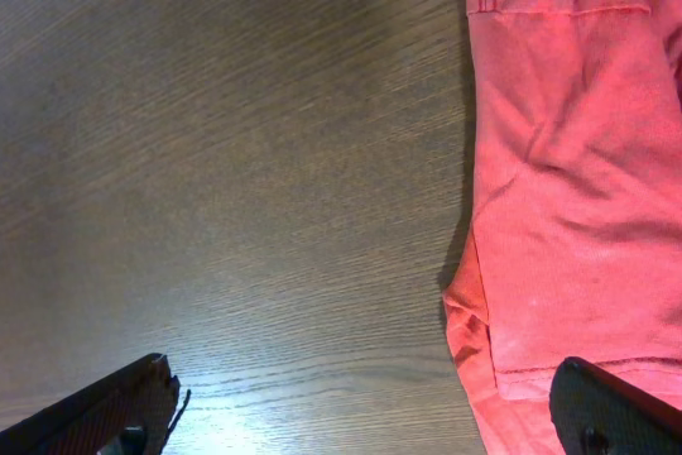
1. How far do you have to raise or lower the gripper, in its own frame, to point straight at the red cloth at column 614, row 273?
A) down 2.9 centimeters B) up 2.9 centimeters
A)
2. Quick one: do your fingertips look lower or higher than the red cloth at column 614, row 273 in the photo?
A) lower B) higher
A)
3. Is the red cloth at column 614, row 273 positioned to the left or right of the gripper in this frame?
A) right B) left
A)
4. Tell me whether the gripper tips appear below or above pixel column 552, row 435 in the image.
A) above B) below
A)
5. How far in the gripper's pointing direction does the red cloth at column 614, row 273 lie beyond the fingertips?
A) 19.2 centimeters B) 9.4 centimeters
B)
